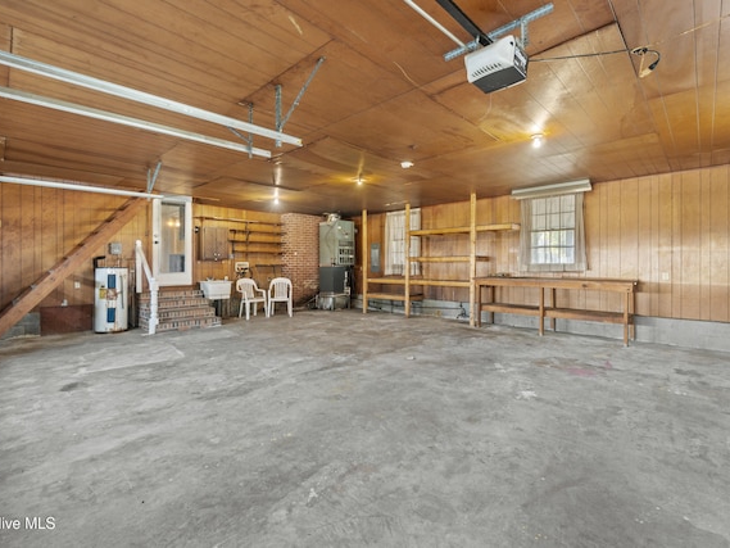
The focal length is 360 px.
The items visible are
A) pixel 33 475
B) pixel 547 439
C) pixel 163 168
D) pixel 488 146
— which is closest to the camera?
pixel 33 475

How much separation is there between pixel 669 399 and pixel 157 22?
5.23 m

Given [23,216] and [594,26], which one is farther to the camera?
[23,216]

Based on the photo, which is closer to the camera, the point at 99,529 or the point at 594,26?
the point at 99,529

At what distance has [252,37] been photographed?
2.41 metres

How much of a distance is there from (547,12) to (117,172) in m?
6.42

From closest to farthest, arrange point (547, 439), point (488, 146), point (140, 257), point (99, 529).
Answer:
point (99, 529) < point (547, 439) < point (488, 146) < point (140, 257)

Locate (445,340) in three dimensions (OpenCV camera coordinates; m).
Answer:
(1.35, 1.13, 6.15)

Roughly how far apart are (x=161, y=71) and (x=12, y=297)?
19.4ft

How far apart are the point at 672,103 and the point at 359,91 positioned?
9.71 ft

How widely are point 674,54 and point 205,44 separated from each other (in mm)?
3337

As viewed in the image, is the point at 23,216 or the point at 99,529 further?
the point at 23,216

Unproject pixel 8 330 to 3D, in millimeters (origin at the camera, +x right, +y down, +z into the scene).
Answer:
(-5993, 946, 5800)

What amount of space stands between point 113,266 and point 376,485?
7309mm

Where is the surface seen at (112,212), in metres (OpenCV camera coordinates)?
(-5.13, -1.25, 7.09)

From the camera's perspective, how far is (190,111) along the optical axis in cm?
260

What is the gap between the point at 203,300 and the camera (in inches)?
309

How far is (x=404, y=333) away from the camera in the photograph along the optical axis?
6.80 m

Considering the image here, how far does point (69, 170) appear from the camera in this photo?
225 inches

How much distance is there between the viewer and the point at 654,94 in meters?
3.32

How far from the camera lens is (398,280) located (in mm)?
9130

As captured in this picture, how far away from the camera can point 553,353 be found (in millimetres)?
5361

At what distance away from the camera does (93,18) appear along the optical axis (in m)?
2.17
